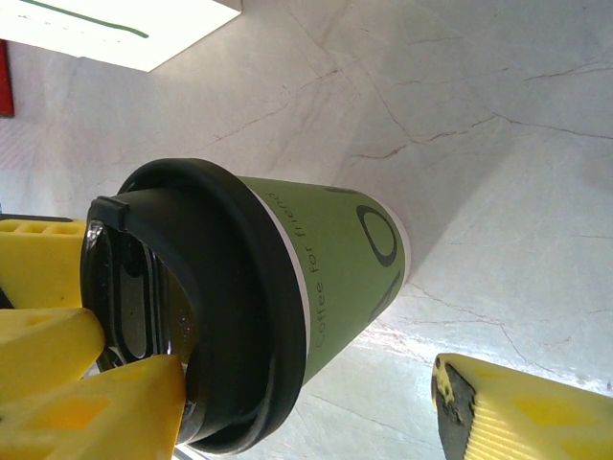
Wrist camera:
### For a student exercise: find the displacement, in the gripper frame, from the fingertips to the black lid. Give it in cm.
2.6 cm left / 2.8 cm up / 0.0 cm forward

